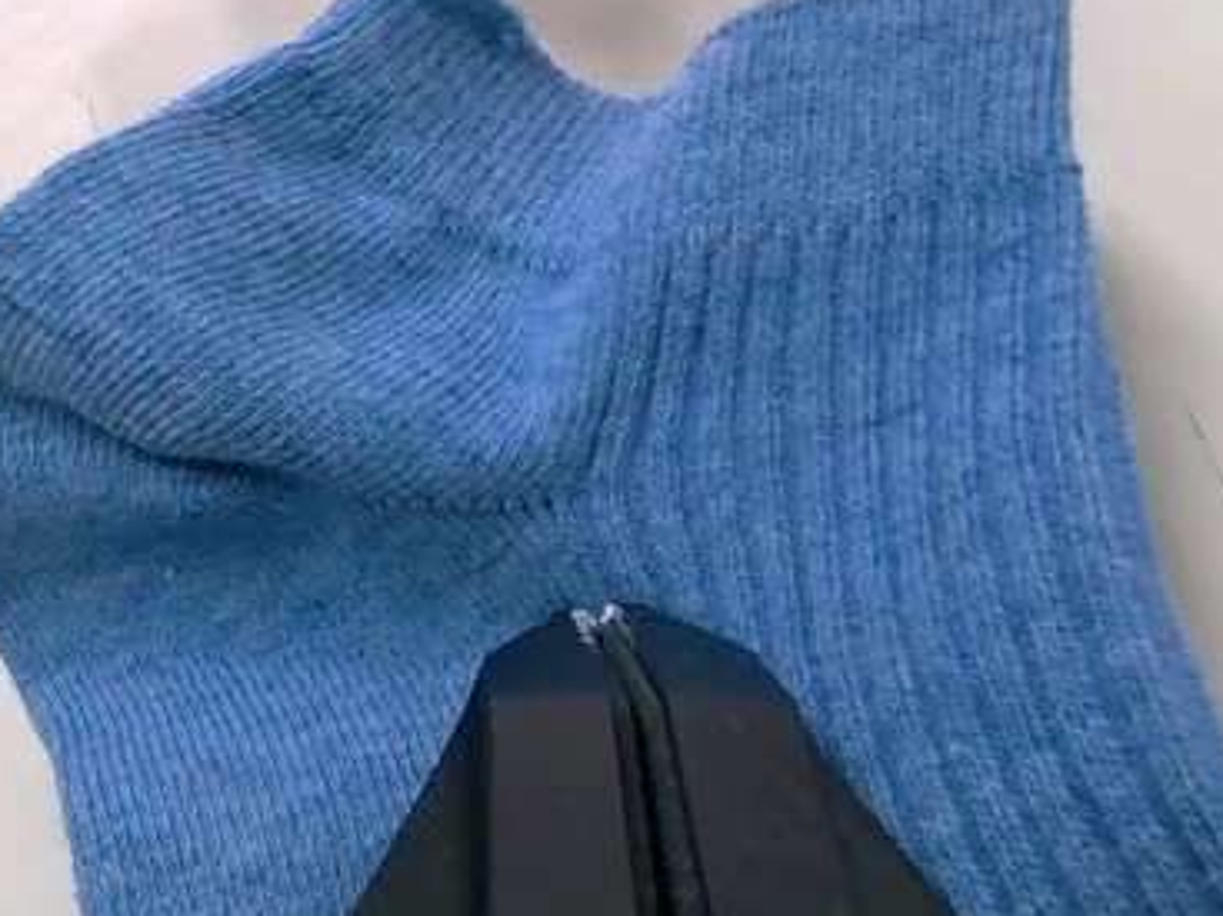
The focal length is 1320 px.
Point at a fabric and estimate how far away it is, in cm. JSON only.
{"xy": [418, 344], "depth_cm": 11.5}
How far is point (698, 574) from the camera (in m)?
0.099
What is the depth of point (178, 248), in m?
0.118
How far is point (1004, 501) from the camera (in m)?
0.090
